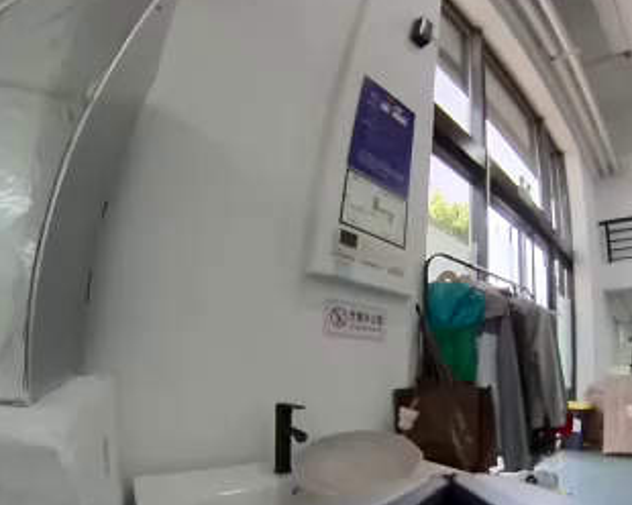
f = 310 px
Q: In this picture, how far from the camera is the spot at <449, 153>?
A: The depth is 205.9 centimeters.
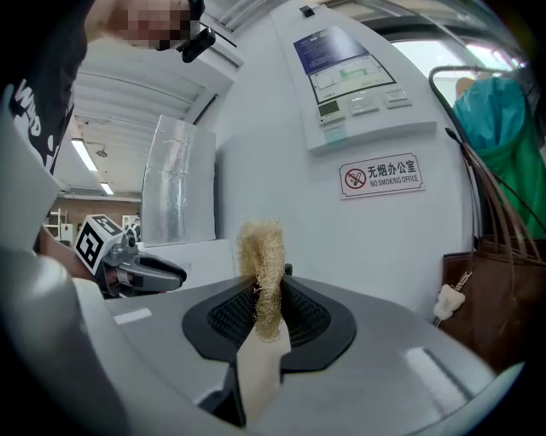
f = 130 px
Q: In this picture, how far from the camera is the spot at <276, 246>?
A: The depth is 9.6 centimeters.
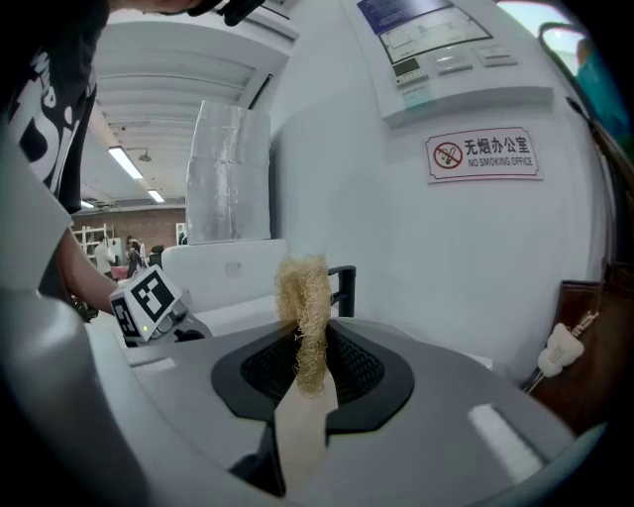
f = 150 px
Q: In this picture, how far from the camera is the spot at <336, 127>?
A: The depth is 43.9 centimeters.
